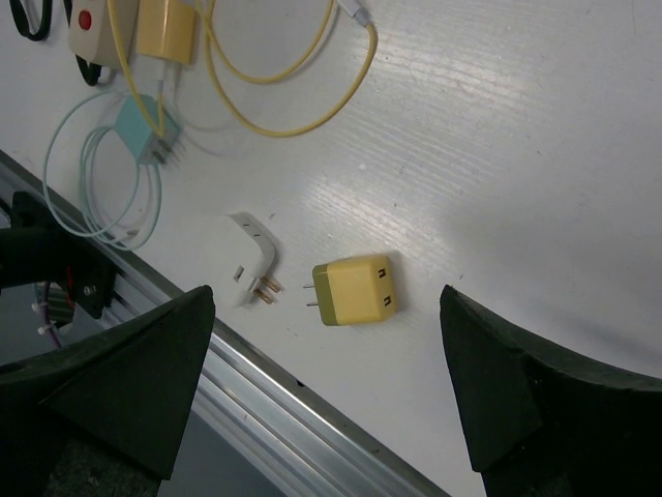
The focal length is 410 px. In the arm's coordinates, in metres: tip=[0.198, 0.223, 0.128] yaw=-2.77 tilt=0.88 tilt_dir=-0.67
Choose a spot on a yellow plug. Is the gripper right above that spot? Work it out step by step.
Yellow plug: pixel (355, 290)
Where the gripper would land: (433, 252)
Gap right in the picture ≈ -0.040 m
Gap up in the picture ≈ -0.023 m
Picture right, in the arm's axes = (cos(yaw), sin(yaw)) = (cos(-2.77), sin(-2.77)) = (-0.932, -0.363)
Picture up, in the arm's axes = (-sin(yaw), cos(yaw)) = (0.363, -0.932)
Move = gap right × picture right + gap up × picture up = -0.040 × (-0.932, -0.363) + (-0.023) × (0.363, -0.932) = (0.029, 0.036) m
Target = tip + move = (0.198, 0.223) + (0.029, 0.036) = (0.227, 0.259) m
Length of the move = √(0.029² + 0.036²) = 0.046 m
Lined up (within 0.02 m)? 0.046 ≥ 0.02, so no
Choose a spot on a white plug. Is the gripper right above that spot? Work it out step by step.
White plug: pixel (249, 251)
Where the gripper would land: (433, 252)
Gap right in the picture ≈ -0.135 m
Gap up in the picture ≈ -0.008 m
Picture right, in the arm's axes = (cos(yaw), sin(yaw)) = (cos(-2.77), sin(-2.77)) = (-0.932, -0.363)
Picture up, in the arm's axes = (-sin(yaw), cos(yaw)) = (0.363, -0.932)
Move = gap right × picture right + gap up × picture up = -0.135 × (-0.932, -0.363) + (-0.008) × (0.363, -0.932) = (0.123, 0.056) m
Target = tip + move = (0.198, 0.223) + (0.123, 0.056) = (0.321, 0.279) m
Length of the move = √(0.123² + 0.056²) = 0.135 m
Lined up (within 0.02 m)? 0.135 ≥ 0.02, so no
